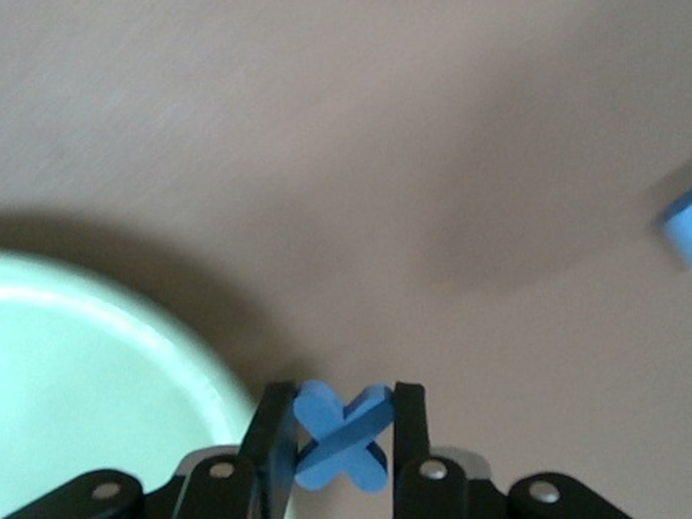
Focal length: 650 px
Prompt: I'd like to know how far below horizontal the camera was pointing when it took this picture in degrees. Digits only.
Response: 67

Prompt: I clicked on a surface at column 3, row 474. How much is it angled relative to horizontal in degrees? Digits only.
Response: 1

